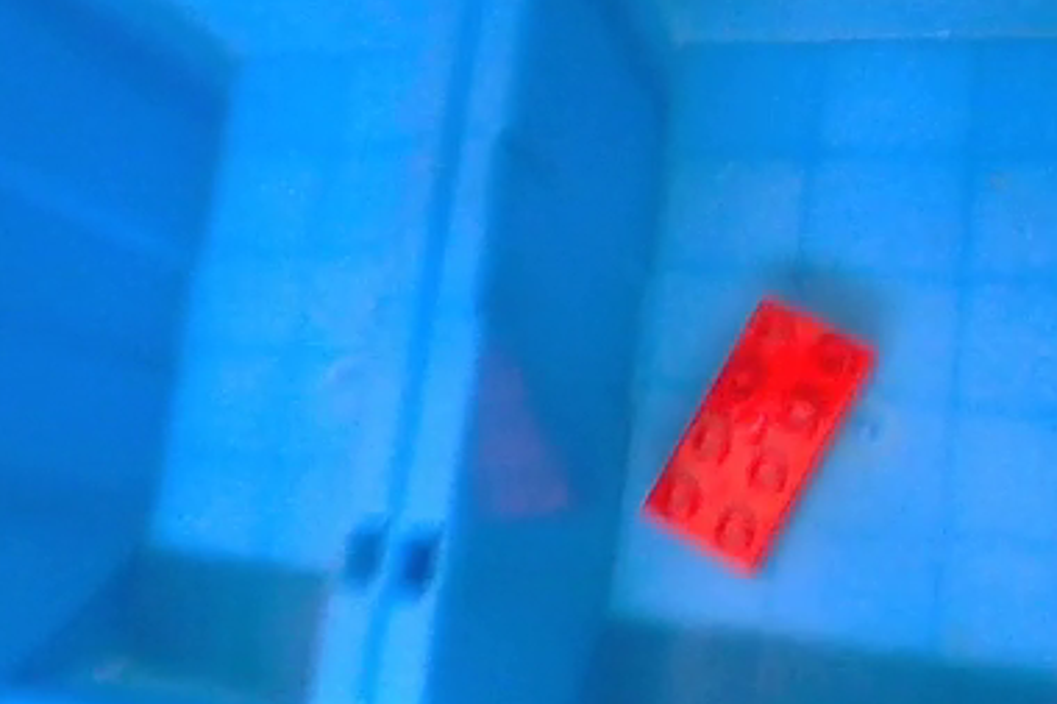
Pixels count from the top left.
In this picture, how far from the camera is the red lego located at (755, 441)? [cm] About 27.7 cm.
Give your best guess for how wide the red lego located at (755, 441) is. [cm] About 3.2 cm, judging by the image.
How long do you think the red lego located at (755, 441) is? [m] Roughly 0.064 m.
